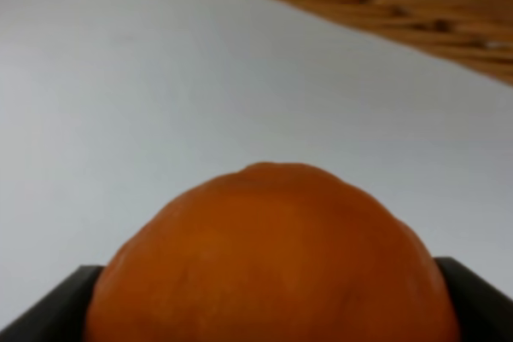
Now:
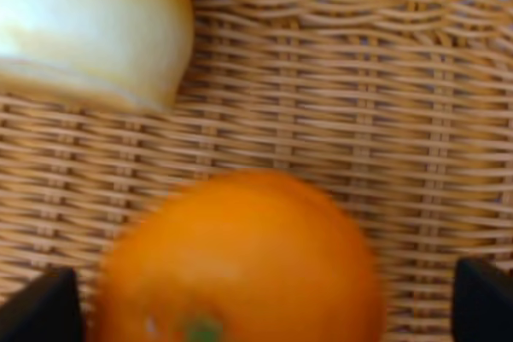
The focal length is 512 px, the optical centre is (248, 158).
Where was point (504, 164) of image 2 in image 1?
out of view
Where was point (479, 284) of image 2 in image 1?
on the gripper
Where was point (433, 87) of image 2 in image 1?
out of view
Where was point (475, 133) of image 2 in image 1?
out of view
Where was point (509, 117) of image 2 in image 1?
out of view
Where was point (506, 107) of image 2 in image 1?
out of view
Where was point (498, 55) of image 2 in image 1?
out of view
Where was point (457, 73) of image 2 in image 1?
out of view
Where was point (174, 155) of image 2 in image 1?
out of view
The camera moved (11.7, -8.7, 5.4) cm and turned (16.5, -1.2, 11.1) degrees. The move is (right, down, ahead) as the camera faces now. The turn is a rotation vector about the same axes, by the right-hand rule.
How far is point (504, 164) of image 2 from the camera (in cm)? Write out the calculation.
Match in image 1: out of view, so can't triangulate
Estimated depth ≈ 17.9 cm
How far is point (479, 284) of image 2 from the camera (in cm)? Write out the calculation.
Match in image 1: it moves with the camera, so can't triangulate
Estimated depth ≈ 10.5 cm
